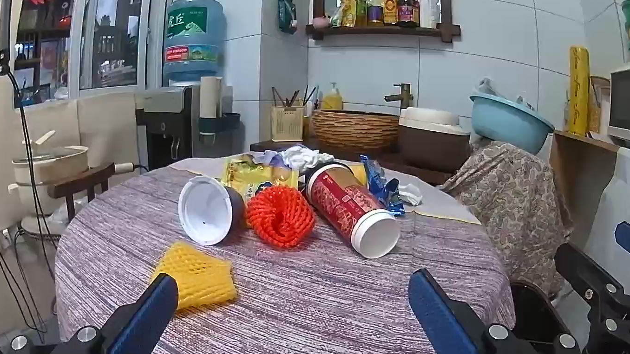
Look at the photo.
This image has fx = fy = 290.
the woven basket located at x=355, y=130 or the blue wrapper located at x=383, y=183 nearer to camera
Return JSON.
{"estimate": "blue wrapper"}
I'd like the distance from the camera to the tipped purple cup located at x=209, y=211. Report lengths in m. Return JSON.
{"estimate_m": 0.391}
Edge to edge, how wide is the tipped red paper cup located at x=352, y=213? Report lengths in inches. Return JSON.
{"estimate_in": 2.6}
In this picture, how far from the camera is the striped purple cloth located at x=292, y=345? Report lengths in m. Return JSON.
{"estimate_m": 0.213}
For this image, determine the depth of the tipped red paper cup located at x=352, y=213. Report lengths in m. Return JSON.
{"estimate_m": 0.346}
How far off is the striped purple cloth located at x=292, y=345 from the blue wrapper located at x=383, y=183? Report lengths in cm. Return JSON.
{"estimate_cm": 34.7}
